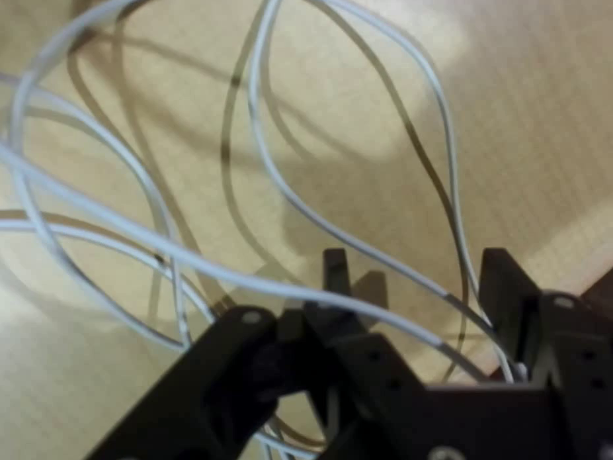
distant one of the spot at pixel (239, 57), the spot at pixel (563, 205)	The spot at pixel (563, 205).
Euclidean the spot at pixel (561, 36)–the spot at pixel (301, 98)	12.0cm.
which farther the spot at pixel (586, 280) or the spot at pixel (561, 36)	The spot at pixel (586, 280).
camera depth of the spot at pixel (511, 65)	20.3cm.
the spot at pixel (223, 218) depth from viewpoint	18.5cm.
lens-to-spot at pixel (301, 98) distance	18.3cm.
